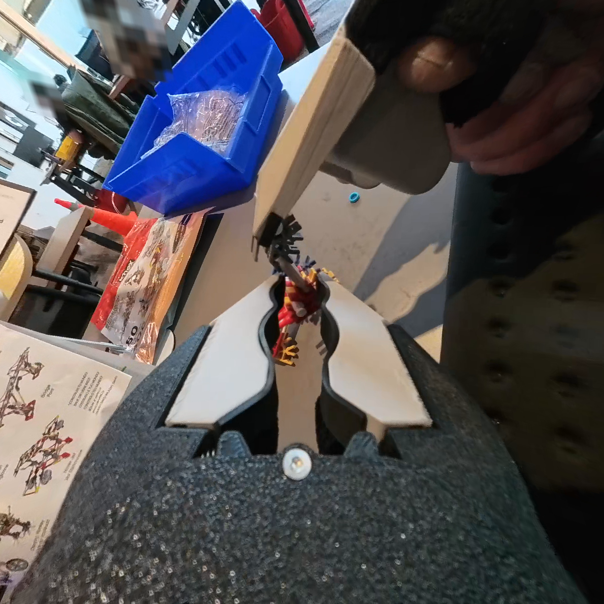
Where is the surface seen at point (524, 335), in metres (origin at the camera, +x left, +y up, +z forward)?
(-0.106, -0.016, 0.121)

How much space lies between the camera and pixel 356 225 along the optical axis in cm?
22.8

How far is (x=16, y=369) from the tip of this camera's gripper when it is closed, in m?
0.231

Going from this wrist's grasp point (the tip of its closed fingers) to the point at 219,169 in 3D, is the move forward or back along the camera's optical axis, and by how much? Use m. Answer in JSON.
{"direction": "forward", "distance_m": 0.176}

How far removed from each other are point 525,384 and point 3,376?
33.6cm

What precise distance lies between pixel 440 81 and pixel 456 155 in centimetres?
7.0

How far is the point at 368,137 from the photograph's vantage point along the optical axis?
0.087 metres

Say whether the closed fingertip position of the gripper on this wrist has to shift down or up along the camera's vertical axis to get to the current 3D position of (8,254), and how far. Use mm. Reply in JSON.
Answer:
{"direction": "up", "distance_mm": 31}

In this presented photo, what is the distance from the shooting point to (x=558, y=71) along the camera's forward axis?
0.094 metres

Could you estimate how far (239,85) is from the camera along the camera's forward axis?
0.410 m

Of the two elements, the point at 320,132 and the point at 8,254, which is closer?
the point at 320,132

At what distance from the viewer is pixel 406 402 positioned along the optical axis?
0.220ft

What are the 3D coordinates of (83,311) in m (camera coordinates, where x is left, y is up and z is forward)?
(1.021, -0.046, 1.186)

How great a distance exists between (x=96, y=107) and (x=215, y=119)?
12.011 ft

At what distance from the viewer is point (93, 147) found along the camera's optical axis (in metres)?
3.121

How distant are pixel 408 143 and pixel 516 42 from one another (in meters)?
0.032

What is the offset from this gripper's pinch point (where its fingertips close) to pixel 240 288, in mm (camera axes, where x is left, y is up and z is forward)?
(72, 0, 143)

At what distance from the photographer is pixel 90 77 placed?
2.701 metres

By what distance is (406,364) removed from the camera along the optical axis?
7.8 cm

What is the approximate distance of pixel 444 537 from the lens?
0.042 m

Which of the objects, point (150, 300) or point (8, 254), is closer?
point (8, 254)

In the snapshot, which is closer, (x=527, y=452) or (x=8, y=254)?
(x=527, y=452)

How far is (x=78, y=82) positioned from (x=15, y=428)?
13.140 feet

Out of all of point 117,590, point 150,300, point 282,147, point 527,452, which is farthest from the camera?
point 150,300

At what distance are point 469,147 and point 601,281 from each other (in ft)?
0.277

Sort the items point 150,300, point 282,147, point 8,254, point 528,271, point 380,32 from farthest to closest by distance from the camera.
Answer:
1. point 150,300
2. point 8,254
3. point 528,271
4. point 282,147
5. point 380,32

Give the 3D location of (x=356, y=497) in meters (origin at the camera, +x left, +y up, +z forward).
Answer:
(-0.010, -0.036, 0.047)
